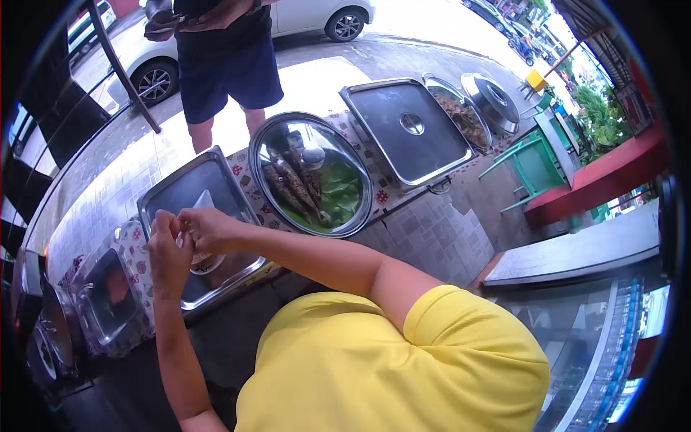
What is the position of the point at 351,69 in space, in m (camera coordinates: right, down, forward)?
(0.145, -1.524, 1.790)

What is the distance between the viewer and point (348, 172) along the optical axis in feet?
1.803

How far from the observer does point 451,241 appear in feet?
5.155

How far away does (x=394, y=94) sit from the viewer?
22.76 inches

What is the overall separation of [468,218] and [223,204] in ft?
6.085

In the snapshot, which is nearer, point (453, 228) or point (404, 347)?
point (404, 347)

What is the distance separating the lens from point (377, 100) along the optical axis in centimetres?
56.2

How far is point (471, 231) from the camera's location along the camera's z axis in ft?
5.389

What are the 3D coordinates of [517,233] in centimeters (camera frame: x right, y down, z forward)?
(206.3, 9.5, 192.5)

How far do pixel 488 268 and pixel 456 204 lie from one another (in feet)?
2.055

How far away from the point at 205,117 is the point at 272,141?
0.579 meters

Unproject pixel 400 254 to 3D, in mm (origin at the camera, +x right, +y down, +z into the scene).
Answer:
(428, 204, 1459)

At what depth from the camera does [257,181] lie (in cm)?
46.4

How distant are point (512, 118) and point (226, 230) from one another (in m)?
1.170

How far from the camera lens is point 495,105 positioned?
2.224 ft

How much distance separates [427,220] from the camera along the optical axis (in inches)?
61.85

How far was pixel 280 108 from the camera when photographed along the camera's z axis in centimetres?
163.2

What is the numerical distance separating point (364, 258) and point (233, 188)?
32.6 centimetres

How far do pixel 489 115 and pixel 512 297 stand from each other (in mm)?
1243

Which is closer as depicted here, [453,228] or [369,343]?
[369,343]
